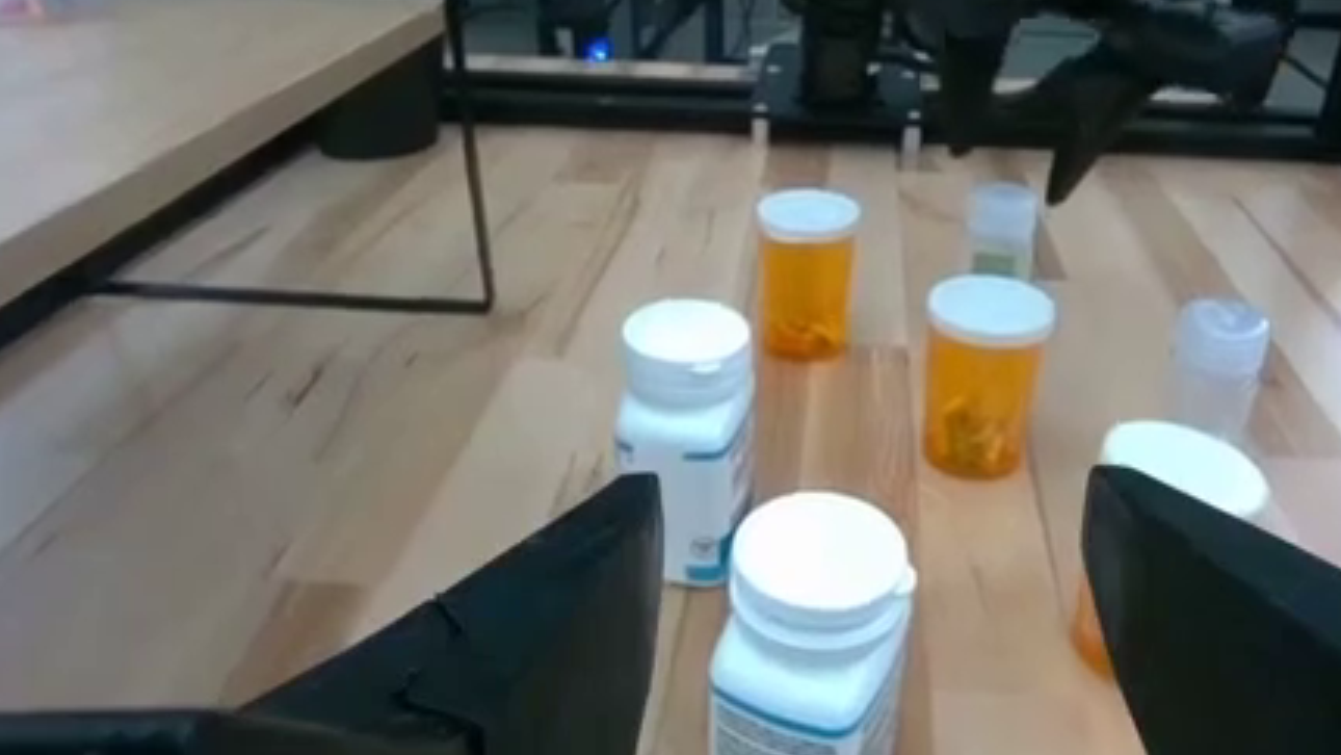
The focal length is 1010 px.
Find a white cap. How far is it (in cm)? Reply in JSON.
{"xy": [990, 310], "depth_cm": 36.4}
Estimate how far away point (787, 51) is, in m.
0.821
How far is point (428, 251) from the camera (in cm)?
55.0
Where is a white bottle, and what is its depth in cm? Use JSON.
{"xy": [821, 581], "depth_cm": 21.4}
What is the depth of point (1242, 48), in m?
0.359
